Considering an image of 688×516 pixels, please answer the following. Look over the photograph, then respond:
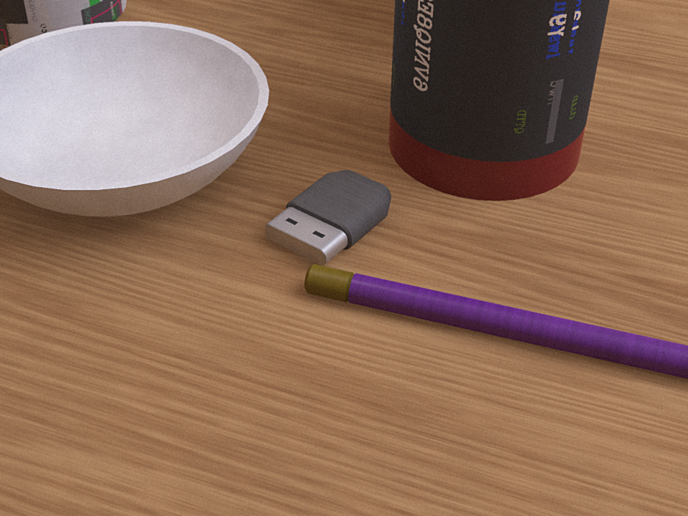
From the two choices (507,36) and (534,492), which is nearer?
(534,492)

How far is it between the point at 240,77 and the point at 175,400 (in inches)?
4.86

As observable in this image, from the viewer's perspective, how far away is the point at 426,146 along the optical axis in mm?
327

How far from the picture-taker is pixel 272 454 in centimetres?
25.1

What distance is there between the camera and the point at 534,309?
0.955ft

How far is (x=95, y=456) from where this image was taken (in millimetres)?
250

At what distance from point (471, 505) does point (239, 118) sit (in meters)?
0.153

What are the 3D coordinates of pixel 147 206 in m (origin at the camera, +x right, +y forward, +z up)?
(-0.057, 0.302, 0.015)

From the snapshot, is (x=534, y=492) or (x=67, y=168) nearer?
(x=534, y=492)

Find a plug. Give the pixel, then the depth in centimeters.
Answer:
(330, 216), 30.7 centimeters

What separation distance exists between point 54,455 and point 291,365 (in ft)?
0.208

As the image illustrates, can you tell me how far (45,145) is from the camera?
0.342 m

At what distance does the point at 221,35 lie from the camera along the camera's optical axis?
1.346 feet

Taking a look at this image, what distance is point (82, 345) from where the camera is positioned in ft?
0.913

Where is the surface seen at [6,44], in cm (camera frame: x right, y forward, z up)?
(-12.6, 39.0, 7.9)

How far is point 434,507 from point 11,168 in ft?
0.567

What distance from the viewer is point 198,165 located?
0.966 feet

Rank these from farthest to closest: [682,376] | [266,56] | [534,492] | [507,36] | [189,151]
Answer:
[266,56]
[189,151]
[507,36]
[682,376]
[534,492]
